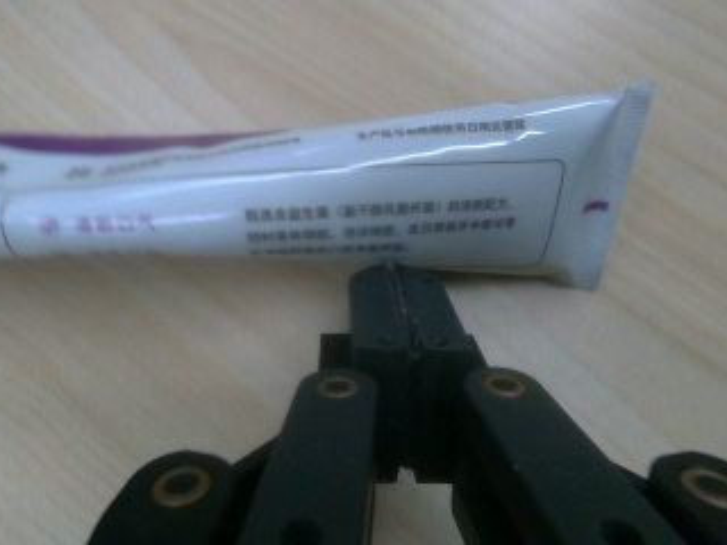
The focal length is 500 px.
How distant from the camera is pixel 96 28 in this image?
137mm

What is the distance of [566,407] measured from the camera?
11.9cm

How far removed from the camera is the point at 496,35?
0.148m

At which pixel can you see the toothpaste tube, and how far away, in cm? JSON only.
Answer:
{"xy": [298, 205], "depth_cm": 10.3}

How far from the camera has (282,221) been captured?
104 mm

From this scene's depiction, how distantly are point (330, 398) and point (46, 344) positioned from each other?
0.082 metres

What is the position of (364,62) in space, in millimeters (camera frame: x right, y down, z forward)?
(0, -60, 141)

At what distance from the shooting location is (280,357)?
0.115 metres

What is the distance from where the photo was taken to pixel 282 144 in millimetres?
99

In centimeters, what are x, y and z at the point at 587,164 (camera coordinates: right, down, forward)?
(4.8, -2.3, 10.8)

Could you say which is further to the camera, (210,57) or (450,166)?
(210,57)

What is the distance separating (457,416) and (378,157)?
56 millimetres

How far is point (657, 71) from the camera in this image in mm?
150

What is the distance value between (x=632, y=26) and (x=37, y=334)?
188mm

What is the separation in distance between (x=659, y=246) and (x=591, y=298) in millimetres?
25

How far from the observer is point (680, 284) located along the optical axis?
13.1cm

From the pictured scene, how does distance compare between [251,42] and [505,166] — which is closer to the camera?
[505,166]
